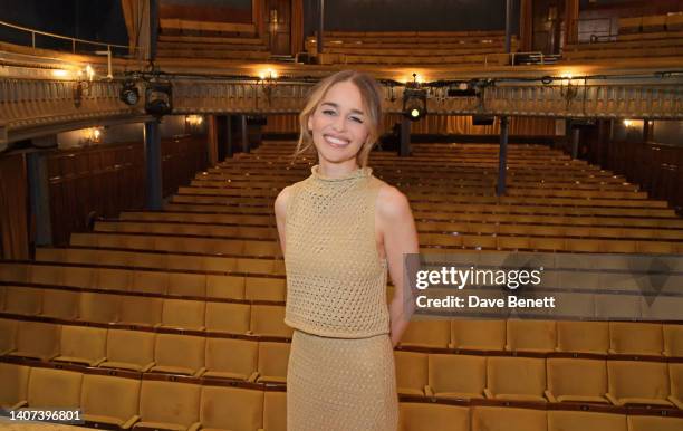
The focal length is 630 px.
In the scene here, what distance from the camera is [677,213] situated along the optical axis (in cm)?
1252

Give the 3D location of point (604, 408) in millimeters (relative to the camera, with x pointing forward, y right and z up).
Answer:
(3910, 1638, -1200)

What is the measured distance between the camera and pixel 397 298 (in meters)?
1.34

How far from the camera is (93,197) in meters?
11.5

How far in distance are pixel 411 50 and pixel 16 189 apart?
416 inches

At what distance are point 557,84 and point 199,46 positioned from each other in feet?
28.0

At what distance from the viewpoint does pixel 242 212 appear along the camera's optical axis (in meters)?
10.3

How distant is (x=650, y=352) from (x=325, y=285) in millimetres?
5268

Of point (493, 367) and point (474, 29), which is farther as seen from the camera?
point (474, 29)

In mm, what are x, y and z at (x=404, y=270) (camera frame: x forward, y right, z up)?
(1273, 128, -112)

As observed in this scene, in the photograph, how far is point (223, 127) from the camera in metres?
17.9

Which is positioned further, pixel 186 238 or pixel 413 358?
pixel 186 238

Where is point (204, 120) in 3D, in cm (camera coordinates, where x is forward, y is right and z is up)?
(1648, -359, 251)

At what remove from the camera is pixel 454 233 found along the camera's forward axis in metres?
8.59

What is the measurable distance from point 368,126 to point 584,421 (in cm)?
333

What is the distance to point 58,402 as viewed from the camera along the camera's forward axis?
4527mm

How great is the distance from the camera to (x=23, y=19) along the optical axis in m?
9.31

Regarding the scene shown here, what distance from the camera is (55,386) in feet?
14.9

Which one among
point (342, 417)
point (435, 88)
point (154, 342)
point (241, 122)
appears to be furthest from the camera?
point (241, 122)

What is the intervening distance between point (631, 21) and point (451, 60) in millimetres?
4619

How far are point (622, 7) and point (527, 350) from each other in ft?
45.6

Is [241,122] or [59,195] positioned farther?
[241,122]

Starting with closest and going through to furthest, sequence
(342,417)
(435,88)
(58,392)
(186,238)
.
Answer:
(342,417) → (58,392) → (186,238) → (435,88)
